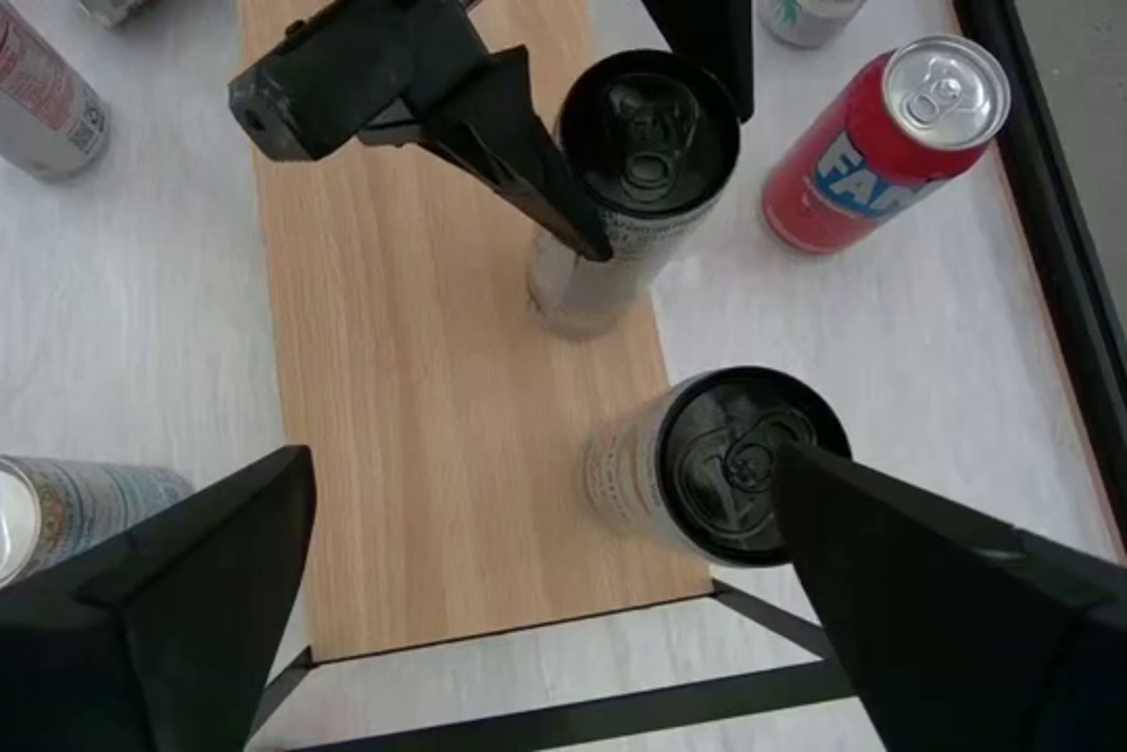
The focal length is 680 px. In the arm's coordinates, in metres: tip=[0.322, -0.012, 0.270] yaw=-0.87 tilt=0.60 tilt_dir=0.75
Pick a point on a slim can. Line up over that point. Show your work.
Slim can: at (5, 512)
Going straight down, the gripper lands at: (522, 523)
Offset right in the image ≈ -0.192 m
Offset up in the image ≈ 0.000 m
Image right, in the arm's axes = (cos(yaw), sin(yaw)) = (cos(-0.87), sin(-0.87)) = (0.645, -0.764)
Image up, in the arm's axes = (-sin(yaw), cos(yaw)) = (0.764, 0.645)
Move = offset right · image right + offset up · image up = -0.192 · (0.645, -0.764) + 0.000 · (0.764, 0.645) = (-0.124, 0.147) m
Goal = tip + move = (0.322, -0.012) + (-0.124, 0.147) = (0.198, 0.135) m
Length of the move = √((-0.124)² + 0.147²) = 0.192 m
Lined up already (within 0.02 m)? 0.192 ≥ 0.02, so no
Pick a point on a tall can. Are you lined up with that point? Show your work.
Tall can: at (908, 126)
Going straight down, the gripper lands at: (522, 523)
Offset right in the image ≈ 0.166 m
Offset up in the image ≈ 0.165 m
Image right, in the arm's axes = (cos(yaw), sin(yaw)) = (cos(-0.87), sin(-0.87)) = (0.645, -0.764)
Image up, in the arm's axes = (-sin(yaw), cos(yaw)) = (0.764, 0.645)
Move = offset right · image right + offset up · image up = 0.166 · (0.645, -0.764) + 0.165 · (0.764, 0.645) = (0.233, -0.020) m
Goal = tip + move = (0.322, -0.012) + (0.233, -0.020) = (0.555, -0.032) m
Length of the move = √(0.233² + (-0.020)²) = 0.234 m
Lined up (within 0.02 m)? 0.234 ≥ 0.02, so no
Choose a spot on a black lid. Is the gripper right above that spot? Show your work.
Black lid: at (746, 410)
Going straight down, the gripper lands at: (522, 523)
Offset right in the image ≈ 0.059 m
Offset up in the image ≈ 0.027 m
Image right, in the arm's axes = (cos(yaw), sin(yaw)) = (cos(-0.87), sin(-0.87)) = (0.645, -0.764)
Image up, in the arm's axes = (-sin(yaw), cos(yaw)) = (0.764, 0.645)
Move = offset right · image right + offset up · image up = 0.059 · (0.645, -0.764) + 0.027 · (0.764, 0.645) = (0.059, -0.028) m
Goal = tip + move = (0.322, -0.012) + (0.059, -0.028) = (0.381, -0.040) m
Length of the move = √(0.059² + (-0.028)²) = 0.065 m
Lined up (within 0.02 m)? 0.065 ≥ 0.02, so no
